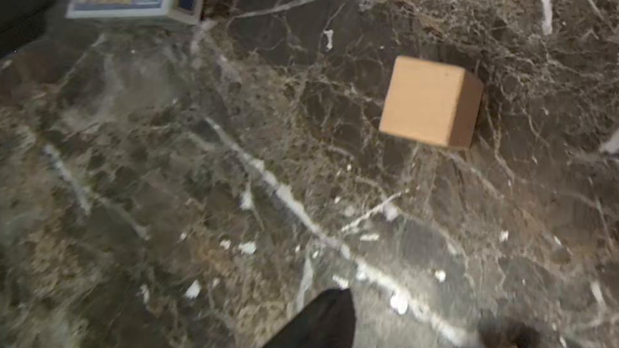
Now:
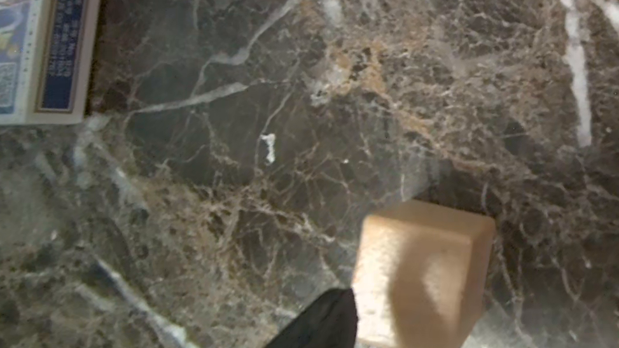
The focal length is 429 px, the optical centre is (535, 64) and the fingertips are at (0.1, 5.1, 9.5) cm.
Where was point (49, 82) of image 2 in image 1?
out of view
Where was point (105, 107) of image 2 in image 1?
[214, 14]
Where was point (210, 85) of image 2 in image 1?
out of view
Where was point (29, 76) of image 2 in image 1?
out of view
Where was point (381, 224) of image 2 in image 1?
[403, 63]
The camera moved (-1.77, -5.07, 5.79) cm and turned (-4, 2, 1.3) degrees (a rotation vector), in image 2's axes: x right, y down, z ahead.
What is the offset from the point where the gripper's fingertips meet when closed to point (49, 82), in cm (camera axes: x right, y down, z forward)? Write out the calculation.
In image 1: out of view, so can't triangulate
Depth ≈ 14.7 cm
Right of the camera = (x - centre x) × depth / focal length = (49 - 535) × 14.7 / 429 = -16.7 cm
Down from the camera = (y - centre y) × depth / focal length = (82 - 64) × 14.7 / 429 = 0.6 cm
From the fingertips = (right, down, depth) - fingertips = (-16.7, 0.6, 14.7) - (0.1, 5.1, 9.5) = (-16.8, -4.5, 5.2) cm
Between the fingers? no
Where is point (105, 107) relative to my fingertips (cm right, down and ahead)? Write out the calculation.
In image 1: (214, 14)
Lens distortion: small
Corrected for the turn = (214, 14) rotated by (4, -2, -1.3) degrees = (185, -11)
Disparity in y = -11 - 107 = -118 px
Pixels from centre = -11 - 64 = -75 px
Depth = (focal length × move down - pixels from centre × move ahead) / disparity = (429 × (-5.07) - (-75) × 5.79) / (-118) = (-2175.03 - (-434.25)) / (-118) = -1740.78 / (-118) = 14.8 cm
Right of the camera = (x - centre x) × depth / focal length = (105 - 535) × 14.8 / 429 = -14.8 cm
Down from the camera = (y - centre y) × depth / focal length = (107 - 64) × 14.8 / 429 = 1.5 cm
From the fingertips = (right, down, depth) - fingertips = (-14.8, 1.5, 14.8) - (0.1, 5.1, 9.5) = (-14.9, -3.6, 5.3) cm
Between the fingers? no
